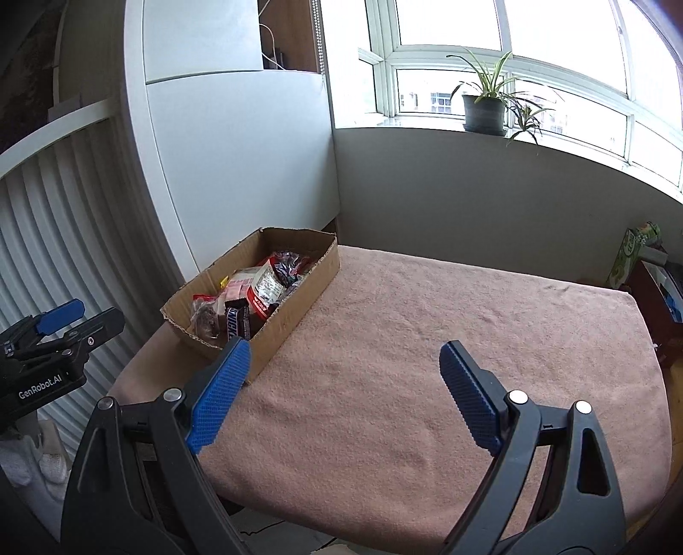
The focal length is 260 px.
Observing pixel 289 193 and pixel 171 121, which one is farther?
pixel 289 193

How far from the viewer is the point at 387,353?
0.975 feet

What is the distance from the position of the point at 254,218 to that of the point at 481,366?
531 mm

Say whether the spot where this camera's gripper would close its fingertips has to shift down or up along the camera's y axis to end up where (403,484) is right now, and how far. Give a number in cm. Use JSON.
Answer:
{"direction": "down", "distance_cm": 15.0}

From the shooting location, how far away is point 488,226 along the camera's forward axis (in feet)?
2.518

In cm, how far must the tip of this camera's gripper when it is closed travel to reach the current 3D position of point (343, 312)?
23.1

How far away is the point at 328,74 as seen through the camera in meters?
0.685

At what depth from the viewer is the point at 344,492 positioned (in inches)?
6.51

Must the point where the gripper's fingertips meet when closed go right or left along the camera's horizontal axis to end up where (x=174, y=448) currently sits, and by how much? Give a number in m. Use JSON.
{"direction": "left", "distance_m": 0.045}

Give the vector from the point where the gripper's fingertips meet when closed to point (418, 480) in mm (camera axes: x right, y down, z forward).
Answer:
(65, 148, 38)

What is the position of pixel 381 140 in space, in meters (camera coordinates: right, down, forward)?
(0.124, -0.414, 0.766)

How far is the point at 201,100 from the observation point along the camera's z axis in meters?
0.355

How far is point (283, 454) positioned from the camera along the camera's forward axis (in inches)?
7.83

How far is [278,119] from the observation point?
22.20 inches

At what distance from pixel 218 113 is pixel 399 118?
3.975ft

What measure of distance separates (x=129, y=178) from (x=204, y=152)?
0.154 m

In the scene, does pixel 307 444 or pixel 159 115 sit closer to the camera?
pixel 307 444

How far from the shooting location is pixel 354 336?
0.325 meters

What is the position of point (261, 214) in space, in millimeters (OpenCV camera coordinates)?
(-193, -130, 591)

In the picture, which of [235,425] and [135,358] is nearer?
[235,425]

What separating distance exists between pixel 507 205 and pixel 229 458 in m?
0.903

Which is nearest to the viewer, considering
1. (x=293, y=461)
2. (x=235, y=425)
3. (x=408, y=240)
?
(x=293, y=461)

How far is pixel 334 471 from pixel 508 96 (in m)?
0.870

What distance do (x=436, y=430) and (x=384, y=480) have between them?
70 millimetres

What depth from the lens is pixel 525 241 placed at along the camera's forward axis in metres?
0.728

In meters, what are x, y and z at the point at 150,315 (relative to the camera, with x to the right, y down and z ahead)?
(-0.428, 0.104, 0.462)

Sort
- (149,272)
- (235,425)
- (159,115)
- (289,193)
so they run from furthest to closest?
(289,193)
(149,272)
(159,115)
(235,425)
